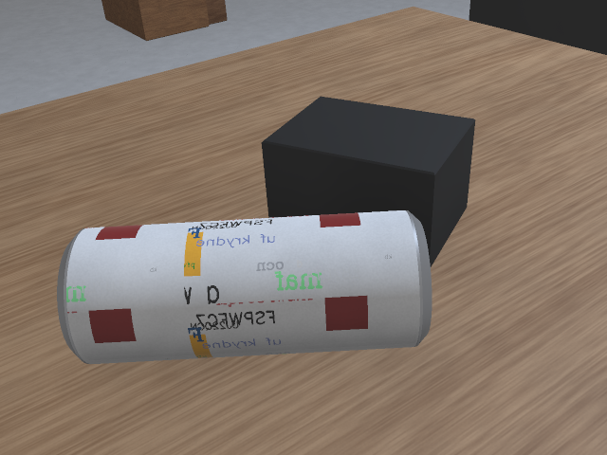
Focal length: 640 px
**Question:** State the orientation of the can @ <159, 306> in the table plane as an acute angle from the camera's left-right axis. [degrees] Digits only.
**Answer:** 1

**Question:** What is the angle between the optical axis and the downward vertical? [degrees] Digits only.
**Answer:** 57

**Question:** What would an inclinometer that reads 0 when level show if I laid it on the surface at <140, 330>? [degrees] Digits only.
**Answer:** 82

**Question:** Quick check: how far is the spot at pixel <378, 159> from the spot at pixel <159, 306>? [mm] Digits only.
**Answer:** 116

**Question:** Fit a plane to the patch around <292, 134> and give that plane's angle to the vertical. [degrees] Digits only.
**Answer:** 90

